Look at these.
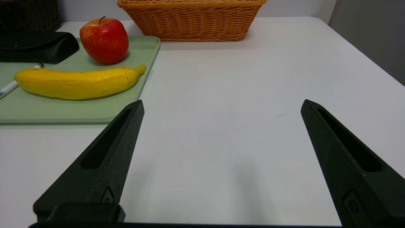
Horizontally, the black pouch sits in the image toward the left.
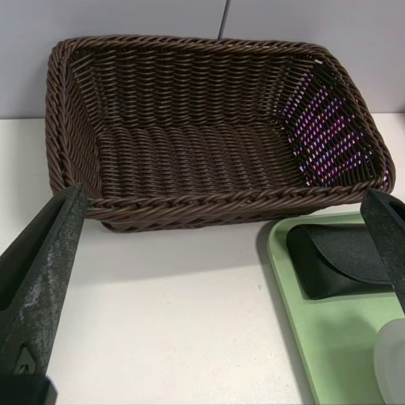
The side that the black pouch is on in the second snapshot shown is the right.
